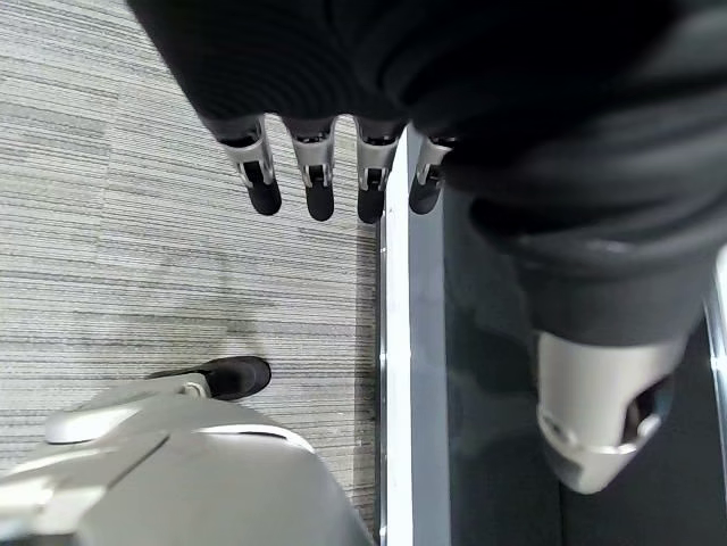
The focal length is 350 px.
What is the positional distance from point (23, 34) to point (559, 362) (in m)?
0.847

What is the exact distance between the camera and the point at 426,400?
1.784 ft

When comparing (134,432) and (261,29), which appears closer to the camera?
(261,29)

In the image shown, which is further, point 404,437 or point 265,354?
point 265,354

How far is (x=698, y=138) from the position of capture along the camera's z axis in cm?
4.1

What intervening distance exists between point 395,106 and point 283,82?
0.070 ft

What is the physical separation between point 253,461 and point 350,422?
577 millimetres

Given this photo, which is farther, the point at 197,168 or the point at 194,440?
the point at 197,168

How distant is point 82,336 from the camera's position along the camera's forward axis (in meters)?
0.523

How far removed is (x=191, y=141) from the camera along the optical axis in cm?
61.3

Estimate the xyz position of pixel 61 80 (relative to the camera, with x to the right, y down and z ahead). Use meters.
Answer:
(-0.483, -0.333, 0.550)

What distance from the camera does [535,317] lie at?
7.1cm

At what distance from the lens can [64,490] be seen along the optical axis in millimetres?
83

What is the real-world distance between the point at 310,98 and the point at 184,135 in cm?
66.1

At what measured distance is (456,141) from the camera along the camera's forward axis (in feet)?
0.199

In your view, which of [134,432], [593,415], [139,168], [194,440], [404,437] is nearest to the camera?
[593,415]

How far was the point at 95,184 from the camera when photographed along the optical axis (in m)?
0.557

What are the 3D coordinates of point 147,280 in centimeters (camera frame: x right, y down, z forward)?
(-35.5, -2.0, 56.5)

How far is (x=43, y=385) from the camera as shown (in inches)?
19.48

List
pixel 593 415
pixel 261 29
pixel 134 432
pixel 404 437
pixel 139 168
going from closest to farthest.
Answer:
pixel 261 29
pixel 593 415
pixel 134 432
pixel 404 437
pixel 139 168

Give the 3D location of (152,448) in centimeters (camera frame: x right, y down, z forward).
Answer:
(-6.6, 4.7, 10.8)

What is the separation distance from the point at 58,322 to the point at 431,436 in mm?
572

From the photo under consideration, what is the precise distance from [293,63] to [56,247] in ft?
2.136
